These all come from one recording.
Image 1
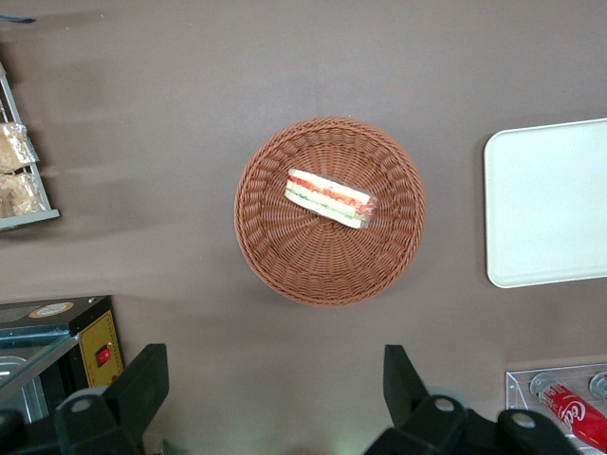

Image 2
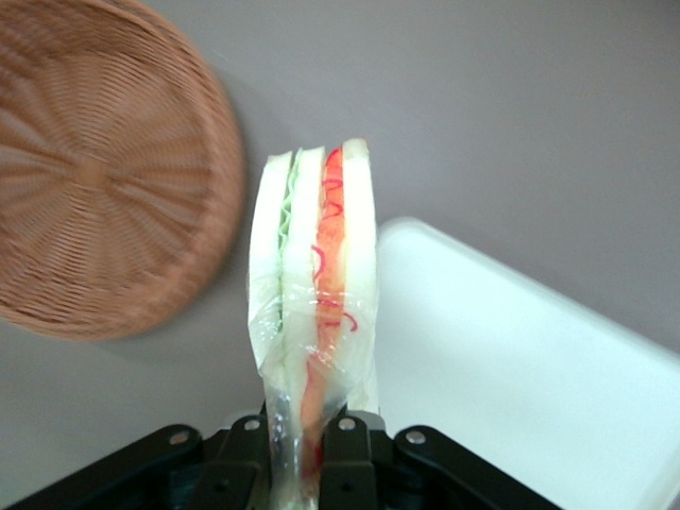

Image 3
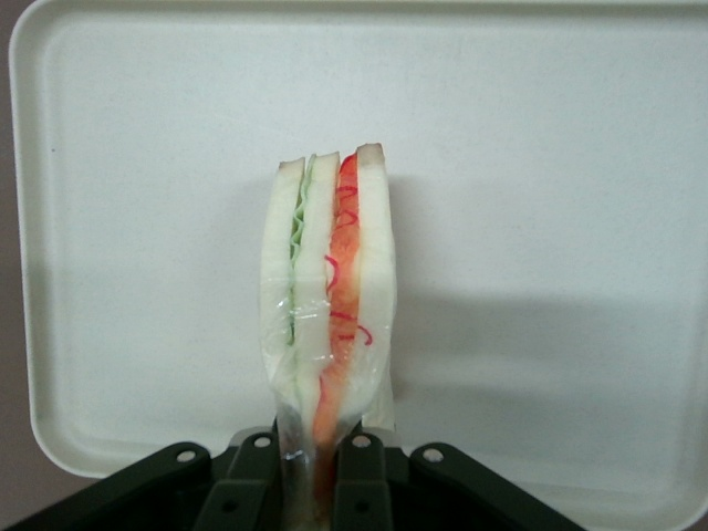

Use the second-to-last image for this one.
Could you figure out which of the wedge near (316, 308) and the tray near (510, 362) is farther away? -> tray
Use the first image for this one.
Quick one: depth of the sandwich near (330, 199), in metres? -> 0.515
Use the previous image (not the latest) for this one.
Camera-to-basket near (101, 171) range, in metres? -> 0.382
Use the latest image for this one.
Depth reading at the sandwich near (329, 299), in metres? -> 0.126
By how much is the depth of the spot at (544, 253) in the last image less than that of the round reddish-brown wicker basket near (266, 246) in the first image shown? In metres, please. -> 0.382
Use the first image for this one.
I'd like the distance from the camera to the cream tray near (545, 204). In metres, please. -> 0.610
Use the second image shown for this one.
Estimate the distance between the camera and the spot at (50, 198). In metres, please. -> 0.386
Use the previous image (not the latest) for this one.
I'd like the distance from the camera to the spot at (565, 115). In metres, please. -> 0.372
